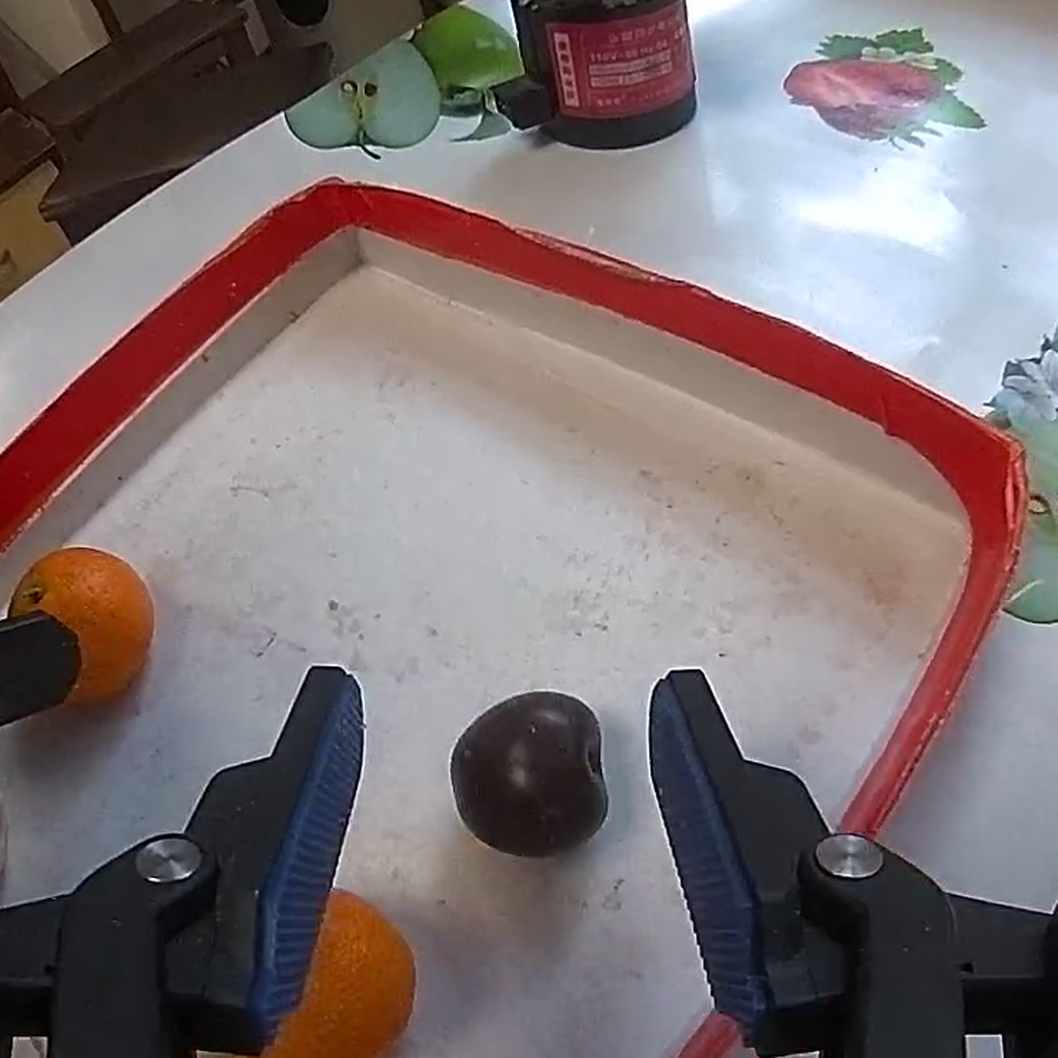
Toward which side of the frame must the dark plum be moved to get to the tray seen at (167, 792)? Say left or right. left
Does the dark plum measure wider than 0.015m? Yes.
